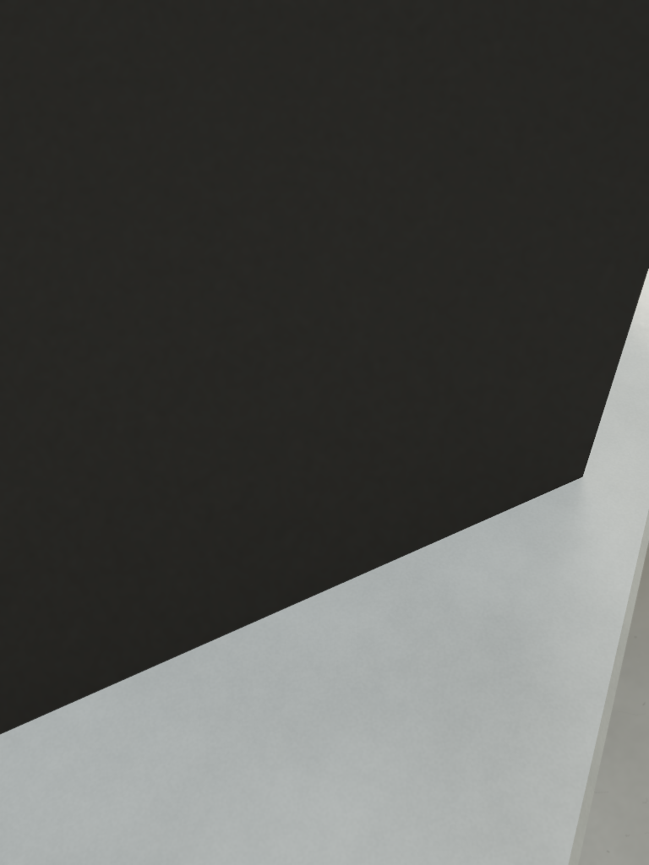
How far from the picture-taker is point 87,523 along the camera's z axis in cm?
14.4

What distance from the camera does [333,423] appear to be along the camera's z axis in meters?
0.160

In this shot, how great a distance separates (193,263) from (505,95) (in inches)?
2.32

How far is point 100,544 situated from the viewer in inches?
5.87

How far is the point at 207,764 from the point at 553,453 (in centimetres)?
11.6

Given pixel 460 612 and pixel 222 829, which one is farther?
pixel 460 612

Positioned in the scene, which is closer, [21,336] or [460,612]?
[21,336]

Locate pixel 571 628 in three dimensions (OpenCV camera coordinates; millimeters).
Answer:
(59, 47, 189)

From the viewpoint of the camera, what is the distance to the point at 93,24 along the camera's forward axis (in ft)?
0.310

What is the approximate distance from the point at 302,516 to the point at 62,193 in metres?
0.091

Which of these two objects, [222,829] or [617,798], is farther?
[617,798]

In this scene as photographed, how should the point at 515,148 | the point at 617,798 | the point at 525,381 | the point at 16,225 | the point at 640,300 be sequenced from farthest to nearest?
1. the point at 617,798
2. the point at 640,300
3. the point at 525,381
4. the point at 515,148
5. the point at 16,225

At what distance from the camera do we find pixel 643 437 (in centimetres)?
23.7

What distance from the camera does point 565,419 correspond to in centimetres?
20.2

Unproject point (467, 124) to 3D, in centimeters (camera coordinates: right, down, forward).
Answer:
(2.4, -5.1, 13.0)

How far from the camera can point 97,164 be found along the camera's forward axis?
0.345 ft

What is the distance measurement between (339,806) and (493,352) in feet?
0.326

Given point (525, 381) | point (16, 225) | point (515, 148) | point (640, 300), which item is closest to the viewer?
point (16, 225)

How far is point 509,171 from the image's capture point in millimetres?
141

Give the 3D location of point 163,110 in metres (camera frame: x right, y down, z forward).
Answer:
(-0.021, -0.043, 0.105)

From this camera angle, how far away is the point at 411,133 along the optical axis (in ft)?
0.413

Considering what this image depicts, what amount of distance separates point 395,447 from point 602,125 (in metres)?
0.076
